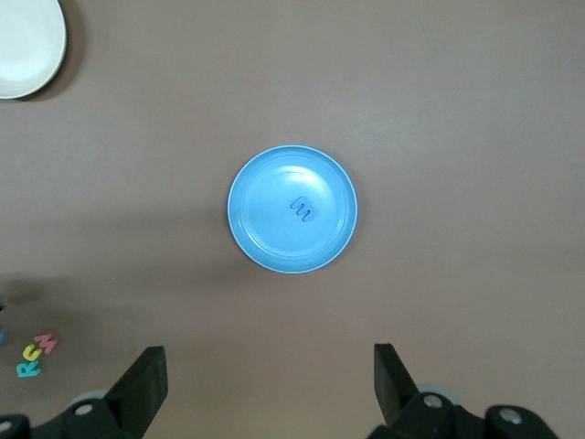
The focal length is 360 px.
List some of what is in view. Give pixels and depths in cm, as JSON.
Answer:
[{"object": "blue plate", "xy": [266, 230], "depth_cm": 56.3}, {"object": "cream plate", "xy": [27, 41], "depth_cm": 53.2}]

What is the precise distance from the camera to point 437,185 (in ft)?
1.812

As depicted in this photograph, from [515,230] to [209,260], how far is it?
1.625ft

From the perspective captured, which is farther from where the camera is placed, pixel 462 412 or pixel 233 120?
pixel 233 120

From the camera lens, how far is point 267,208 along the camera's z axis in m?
0.559

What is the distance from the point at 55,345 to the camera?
2.007ft

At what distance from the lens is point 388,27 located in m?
0.520

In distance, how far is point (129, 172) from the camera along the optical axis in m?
0.563

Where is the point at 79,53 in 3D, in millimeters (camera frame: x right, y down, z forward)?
(-331, -257, 537)

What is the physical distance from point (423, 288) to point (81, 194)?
57.8cm

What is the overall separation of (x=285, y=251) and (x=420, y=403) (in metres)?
0.467

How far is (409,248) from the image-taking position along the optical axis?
56.8 cm

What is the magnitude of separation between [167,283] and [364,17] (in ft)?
1.700

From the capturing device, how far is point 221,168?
0.558 meters

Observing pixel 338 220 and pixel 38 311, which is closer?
pixel 338 220

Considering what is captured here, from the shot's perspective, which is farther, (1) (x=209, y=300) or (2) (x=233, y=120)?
(1) (x=209, y=300)

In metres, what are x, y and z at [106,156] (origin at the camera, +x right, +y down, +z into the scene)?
(-0.300, -0.102, 0.560)

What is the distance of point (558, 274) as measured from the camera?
56.9cm
